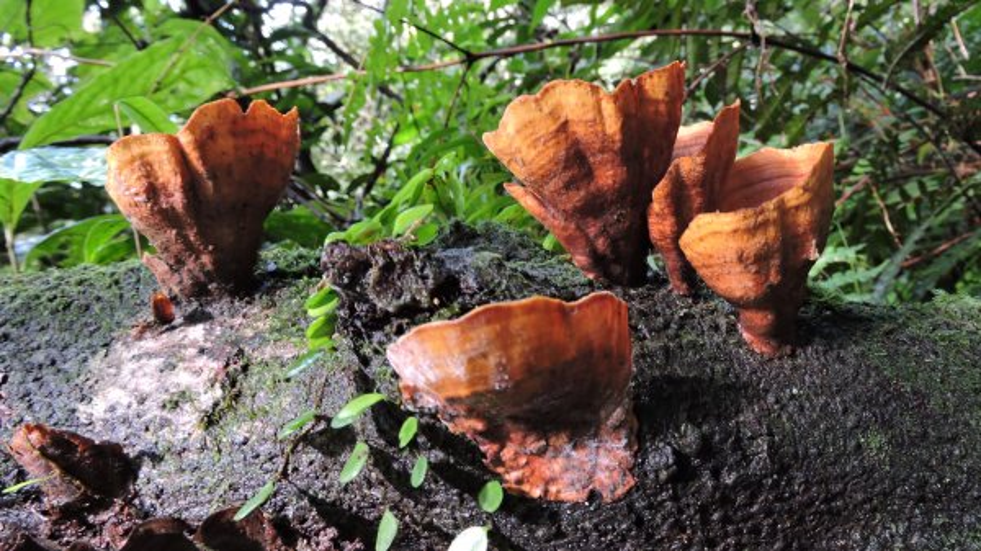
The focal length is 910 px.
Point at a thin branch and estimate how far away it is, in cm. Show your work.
Location: (504, 54)
Edge pixels: (244, 89), (749, 35)
Span in the image = √((749 − 244)² + (89 − 35)²) = 508 px
Real span ≈ 24.6 cm
Distance = focal length × real span / span in the image = 910 × 24.6 / 508 = 44.1 cm
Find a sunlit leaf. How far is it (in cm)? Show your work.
Location: (139, 77)
Edge pixels: (20, 144), (224, 51)
Span in the image = √((224 − 20)² + (144 − 51)²) = 224 px
Real span ≈ 10.3 cm
Distance = focal length × real span / span in the image = 910 × 10.3 / 224 = 41.8 cm
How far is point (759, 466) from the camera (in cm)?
22.5
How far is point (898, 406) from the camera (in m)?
0.231
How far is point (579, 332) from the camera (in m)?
0.199
